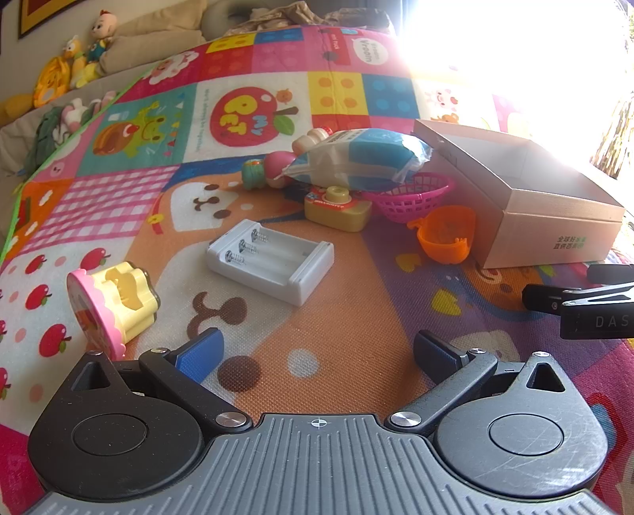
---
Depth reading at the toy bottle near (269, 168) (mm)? approx. 283 millimeters
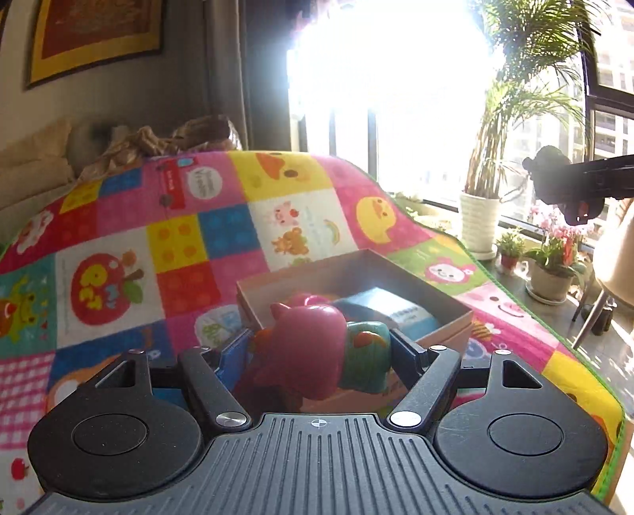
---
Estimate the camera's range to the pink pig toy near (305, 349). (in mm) approx. 121 millimeters
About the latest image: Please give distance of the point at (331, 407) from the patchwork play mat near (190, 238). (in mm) approx. 405 millimeters
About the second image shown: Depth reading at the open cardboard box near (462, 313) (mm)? approx. 291 millimeters
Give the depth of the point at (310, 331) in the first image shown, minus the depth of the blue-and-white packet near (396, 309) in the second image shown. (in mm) -134 millimeters
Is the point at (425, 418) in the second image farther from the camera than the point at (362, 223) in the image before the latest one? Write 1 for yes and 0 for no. 0
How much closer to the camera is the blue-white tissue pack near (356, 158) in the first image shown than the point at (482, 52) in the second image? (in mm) 1073 millimeters
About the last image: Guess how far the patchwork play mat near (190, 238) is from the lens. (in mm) approx. 499 millimeters
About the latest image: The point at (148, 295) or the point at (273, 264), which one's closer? the point at (148, 295)
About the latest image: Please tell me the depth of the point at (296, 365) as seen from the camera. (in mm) approx. 121 millimeters
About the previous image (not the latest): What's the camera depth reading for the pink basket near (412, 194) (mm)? approx. 221 millimeters
